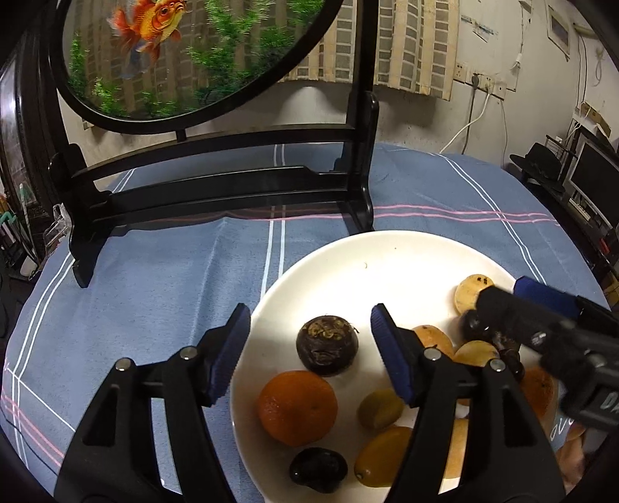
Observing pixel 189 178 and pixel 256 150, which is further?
pixel 256 150

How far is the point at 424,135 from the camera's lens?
81.0cm

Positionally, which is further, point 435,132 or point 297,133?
point 435,132

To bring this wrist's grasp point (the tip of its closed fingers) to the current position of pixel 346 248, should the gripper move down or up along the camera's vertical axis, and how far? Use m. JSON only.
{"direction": "up", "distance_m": 0.032}

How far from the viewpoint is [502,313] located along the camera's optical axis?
118mm

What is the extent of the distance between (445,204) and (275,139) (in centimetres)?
22.8

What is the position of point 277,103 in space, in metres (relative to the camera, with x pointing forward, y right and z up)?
(0.731, -0.114, 0.501)

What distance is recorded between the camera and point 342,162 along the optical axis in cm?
24.6

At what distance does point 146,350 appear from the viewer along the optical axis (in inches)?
5.68

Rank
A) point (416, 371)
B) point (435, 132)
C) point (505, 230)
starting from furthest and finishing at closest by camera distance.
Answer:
point (435, 132), point (505, 230), point (416, 371)

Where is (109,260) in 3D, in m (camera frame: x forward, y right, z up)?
(0.210, -0.240, -0.019)

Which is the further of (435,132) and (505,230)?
(435,132)

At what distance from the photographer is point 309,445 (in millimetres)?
107

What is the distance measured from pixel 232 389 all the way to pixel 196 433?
0.078 metres

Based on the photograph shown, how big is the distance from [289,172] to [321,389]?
0.192m

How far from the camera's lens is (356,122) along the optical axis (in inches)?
7.60

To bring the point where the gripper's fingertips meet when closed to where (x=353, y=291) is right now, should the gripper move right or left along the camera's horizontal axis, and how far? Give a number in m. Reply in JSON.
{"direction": "right", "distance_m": 0.036}

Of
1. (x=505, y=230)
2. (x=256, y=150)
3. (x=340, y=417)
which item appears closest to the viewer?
(x=340, y=417)

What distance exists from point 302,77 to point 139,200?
68.7 centimetres

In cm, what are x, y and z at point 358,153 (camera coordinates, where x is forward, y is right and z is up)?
(21.2, 4.7, 8.7)

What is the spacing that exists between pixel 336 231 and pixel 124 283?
0.236 m

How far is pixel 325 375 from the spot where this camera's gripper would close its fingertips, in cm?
4.9

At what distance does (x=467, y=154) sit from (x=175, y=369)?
46.25 inches

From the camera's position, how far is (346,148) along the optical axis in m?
0.229

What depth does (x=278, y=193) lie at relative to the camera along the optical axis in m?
0.238

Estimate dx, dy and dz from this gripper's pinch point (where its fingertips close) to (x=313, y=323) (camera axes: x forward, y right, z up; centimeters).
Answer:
(2.0, 0.3, -1.7)

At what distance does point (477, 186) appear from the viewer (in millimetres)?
306
